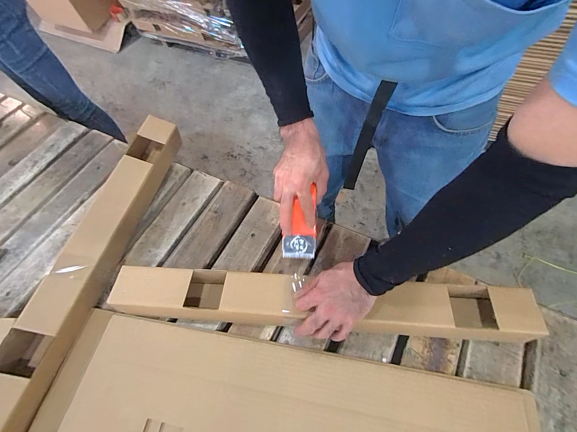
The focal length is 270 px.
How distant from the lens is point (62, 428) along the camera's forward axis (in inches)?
17.81

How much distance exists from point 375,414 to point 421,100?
488mm

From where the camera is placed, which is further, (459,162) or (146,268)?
(146,268)

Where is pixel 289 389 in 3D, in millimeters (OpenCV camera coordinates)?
(3, 282, 444)

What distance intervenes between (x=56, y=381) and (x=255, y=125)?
1.370 meters

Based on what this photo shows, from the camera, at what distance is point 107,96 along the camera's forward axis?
1.782m

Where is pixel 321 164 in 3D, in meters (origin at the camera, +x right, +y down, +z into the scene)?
(0.054, -0.084, 0.436)

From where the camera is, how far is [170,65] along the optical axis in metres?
1.887

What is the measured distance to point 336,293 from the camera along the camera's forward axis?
1.366ft

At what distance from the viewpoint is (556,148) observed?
0.190 meters

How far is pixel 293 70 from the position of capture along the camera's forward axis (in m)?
0.405

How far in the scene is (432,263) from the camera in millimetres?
333

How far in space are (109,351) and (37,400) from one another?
0.120 meters

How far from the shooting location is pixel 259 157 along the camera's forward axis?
1.467 metres

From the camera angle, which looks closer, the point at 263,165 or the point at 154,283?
the point at 154,283

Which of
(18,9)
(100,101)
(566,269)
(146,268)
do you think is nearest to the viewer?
(146,268)

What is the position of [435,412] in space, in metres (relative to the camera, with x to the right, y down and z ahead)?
(0.222, 0.296, 0.403)

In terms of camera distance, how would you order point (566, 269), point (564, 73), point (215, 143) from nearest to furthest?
point (564, 73) < point (566, 269) < point (215, 143)

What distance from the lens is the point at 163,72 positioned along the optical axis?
6.122 feet

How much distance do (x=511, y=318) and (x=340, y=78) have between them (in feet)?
1.531

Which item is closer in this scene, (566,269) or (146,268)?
(146,268)

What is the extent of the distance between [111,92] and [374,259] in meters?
2.082

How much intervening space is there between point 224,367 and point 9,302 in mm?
494
